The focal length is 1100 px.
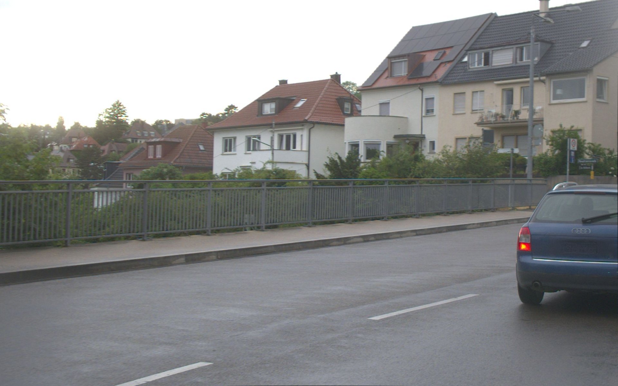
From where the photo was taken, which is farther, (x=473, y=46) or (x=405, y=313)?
(x=473, y=46)

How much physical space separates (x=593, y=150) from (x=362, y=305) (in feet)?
160

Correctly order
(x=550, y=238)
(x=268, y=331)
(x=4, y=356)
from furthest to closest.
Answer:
(x=550, y=238) > (x=268, y=331) > (x=4, y=356)

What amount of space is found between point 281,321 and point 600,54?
56222 mm

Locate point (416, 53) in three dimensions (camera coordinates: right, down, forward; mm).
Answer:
(7625, -9395, 77109)

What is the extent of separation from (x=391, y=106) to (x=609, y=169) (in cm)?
2260

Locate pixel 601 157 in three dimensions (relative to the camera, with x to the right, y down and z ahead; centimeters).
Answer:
(1541, -164, 5769)

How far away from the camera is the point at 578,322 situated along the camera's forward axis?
11537mm

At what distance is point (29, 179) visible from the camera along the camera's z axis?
66.1ft

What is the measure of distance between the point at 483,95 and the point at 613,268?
60.6 metres

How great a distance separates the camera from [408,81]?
76.5 m

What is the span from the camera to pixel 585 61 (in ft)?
208

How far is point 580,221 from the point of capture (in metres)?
11.7

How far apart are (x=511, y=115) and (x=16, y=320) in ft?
192

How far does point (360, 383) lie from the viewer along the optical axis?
26.5 feet

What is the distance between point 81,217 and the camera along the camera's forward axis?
20.3 metres

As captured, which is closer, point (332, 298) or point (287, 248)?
point (332, 298)

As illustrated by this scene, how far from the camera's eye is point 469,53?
2929 inches

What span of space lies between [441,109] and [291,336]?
6527 centimetres

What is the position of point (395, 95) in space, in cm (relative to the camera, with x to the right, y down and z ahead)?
(624, -655, 7792)

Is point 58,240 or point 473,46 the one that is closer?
point 58,240

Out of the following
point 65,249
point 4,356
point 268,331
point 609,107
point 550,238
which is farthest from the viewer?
point 609,107

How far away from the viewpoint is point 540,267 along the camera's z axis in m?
11.7
